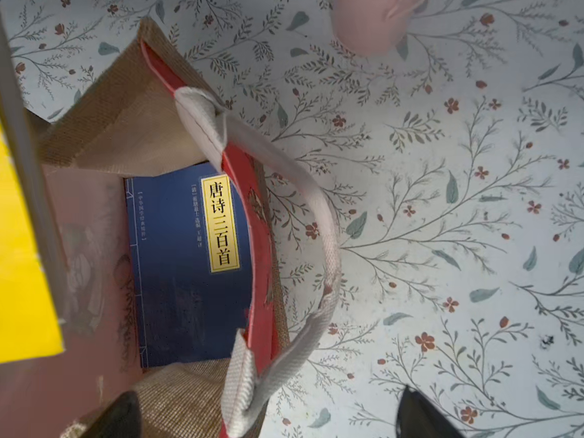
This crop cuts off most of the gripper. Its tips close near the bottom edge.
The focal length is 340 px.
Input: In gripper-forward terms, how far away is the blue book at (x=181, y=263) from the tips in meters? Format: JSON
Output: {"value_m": 0.238}
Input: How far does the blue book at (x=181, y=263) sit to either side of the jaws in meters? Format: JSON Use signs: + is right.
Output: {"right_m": -0.102}
